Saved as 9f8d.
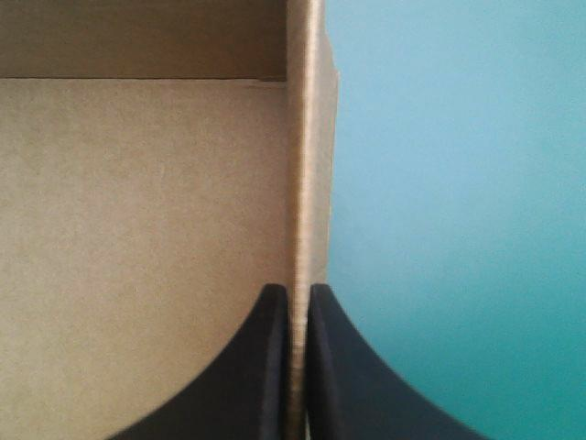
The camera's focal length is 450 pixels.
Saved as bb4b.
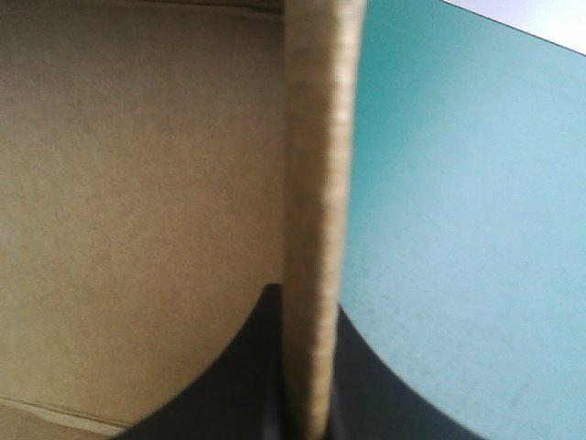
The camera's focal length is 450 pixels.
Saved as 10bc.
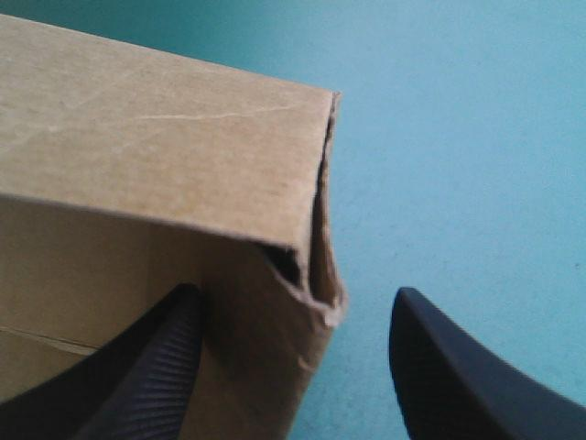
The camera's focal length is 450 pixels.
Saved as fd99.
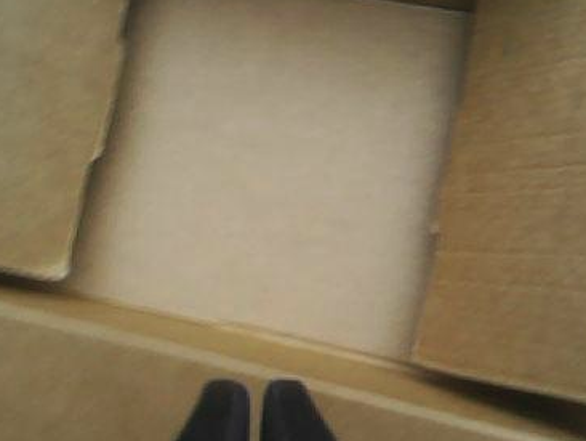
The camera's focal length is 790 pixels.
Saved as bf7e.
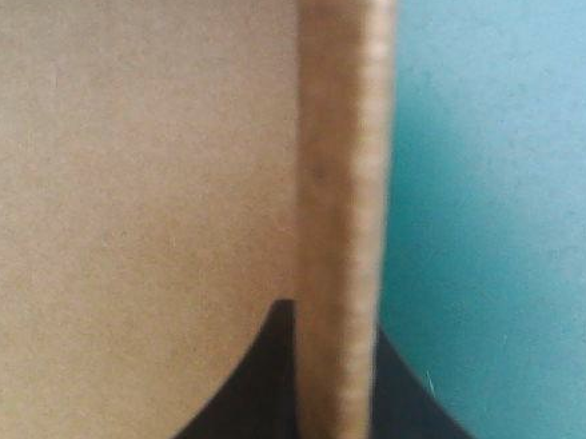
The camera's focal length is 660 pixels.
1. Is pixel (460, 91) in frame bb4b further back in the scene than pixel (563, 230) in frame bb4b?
Yes.
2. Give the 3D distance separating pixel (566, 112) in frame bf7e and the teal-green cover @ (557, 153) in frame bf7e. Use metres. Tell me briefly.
Straight line: 0.017 m.
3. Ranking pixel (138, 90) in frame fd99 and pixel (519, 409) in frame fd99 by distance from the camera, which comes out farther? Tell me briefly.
Pixel (138, 90) in frame fd99 is more distant.
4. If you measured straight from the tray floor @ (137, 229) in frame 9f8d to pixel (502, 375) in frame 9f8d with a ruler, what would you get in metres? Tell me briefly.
The distance is about 0.237 m.
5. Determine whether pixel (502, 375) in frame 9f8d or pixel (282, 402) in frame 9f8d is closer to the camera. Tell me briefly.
I'd say pixel (282, 402) in frame 9f8d.
